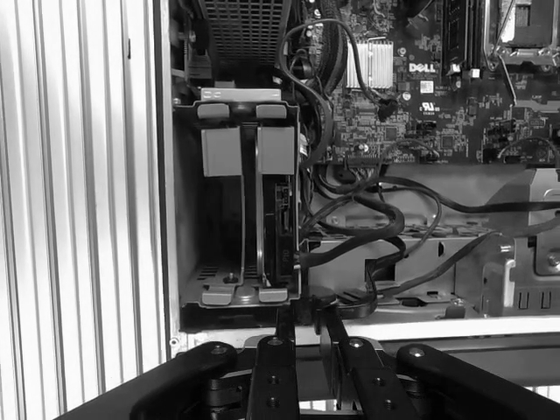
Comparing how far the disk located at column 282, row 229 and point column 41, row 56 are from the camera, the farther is point column 41, row 56.
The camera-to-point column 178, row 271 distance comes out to 18.7 cm.
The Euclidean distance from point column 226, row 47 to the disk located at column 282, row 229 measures 14.8 cm.
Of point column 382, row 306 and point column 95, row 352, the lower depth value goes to point column 382, row 306.
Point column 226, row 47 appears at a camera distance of 25.5 cm.
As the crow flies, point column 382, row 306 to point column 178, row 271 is 14.6 cm.
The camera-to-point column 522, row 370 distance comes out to 20.1 cm.
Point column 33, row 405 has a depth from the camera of 33.8 cm.
